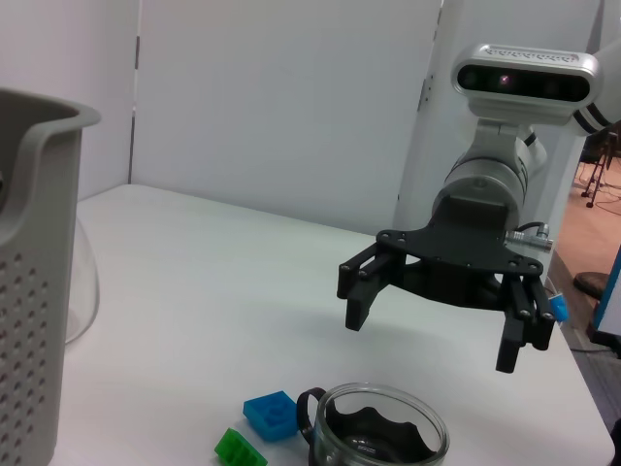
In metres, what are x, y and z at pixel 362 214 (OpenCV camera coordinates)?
(0.084, -0.033, 0.853)

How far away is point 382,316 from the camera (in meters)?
0.586

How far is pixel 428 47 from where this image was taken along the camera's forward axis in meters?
0.771

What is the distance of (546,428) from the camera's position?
44.5 cm

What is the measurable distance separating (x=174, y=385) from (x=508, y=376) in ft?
0.932

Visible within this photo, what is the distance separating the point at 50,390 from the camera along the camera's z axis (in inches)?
11.68

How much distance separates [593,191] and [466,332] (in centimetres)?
399.7

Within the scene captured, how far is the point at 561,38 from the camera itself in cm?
75.1

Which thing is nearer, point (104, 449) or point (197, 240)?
point (104, 449)

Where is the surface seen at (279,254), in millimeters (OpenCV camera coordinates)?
(-29, 21, 699)

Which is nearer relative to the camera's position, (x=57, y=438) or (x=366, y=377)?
(x=57, y=438)

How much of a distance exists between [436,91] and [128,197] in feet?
1.446

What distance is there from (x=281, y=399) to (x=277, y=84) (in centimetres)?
51.8

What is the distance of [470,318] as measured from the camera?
2.008 ft

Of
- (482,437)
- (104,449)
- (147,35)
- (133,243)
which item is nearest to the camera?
(104,449)

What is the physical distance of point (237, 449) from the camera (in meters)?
0.351

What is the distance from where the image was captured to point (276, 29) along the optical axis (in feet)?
2.590

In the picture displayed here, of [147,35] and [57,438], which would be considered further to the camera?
[147,35]

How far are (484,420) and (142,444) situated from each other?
0.806 ft

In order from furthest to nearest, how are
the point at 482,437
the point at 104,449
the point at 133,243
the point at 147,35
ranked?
1. the point at 147,35
2. the point at 133,243
3. the point at 482,437
4. the point at 104,449

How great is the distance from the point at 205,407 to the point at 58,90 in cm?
44.0

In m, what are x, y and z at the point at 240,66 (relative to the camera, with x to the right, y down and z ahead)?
(-0.088, -0.233, 0.811)

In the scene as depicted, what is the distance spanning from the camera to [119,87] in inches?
31.55
